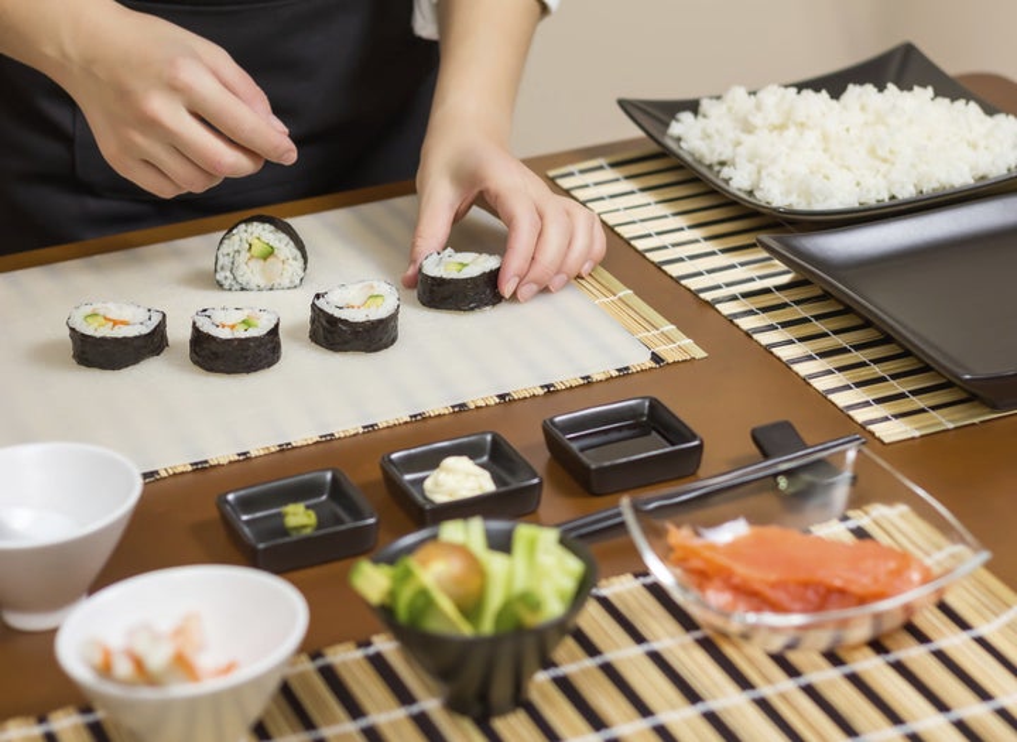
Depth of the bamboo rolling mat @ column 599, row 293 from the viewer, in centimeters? Depth: 121 cm.
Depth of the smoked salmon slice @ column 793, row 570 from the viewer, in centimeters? Depth: 91 cm.
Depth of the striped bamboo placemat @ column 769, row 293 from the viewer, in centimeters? Depth: 120 cm.
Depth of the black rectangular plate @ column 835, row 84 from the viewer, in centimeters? Depth: 142 cm.
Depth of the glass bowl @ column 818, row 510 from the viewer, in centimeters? Depth: 97 cm.
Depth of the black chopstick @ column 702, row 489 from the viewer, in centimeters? Depth: 96 cm.
